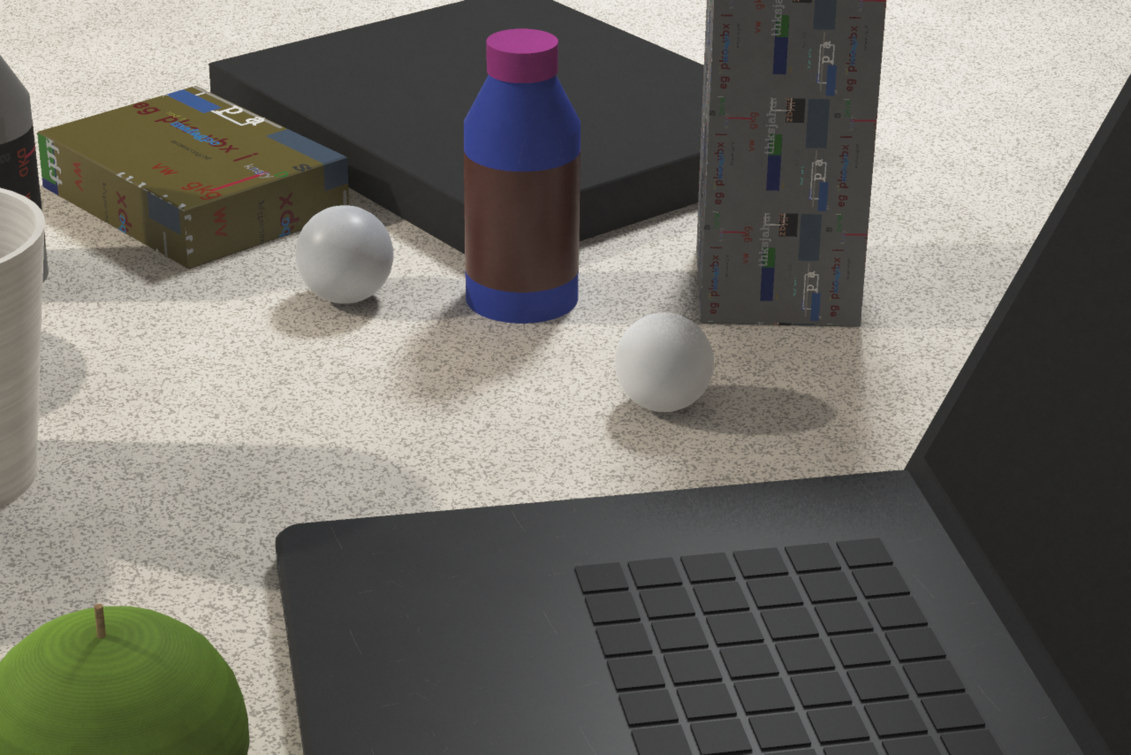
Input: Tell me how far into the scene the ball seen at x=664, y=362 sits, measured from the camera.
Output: ~903 millimetres
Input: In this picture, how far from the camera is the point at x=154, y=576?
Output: ~819 millimetres
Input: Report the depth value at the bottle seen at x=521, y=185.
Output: ~965 millimetres
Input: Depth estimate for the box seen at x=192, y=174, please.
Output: ~1059 millimetres
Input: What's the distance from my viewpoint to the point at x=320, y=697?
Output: ~736 millimetres
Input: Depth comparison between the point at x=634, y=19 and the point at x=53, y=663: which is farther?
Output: the point at x=634, y=19
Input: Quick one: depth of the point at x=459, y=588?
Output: ~793 millimetres
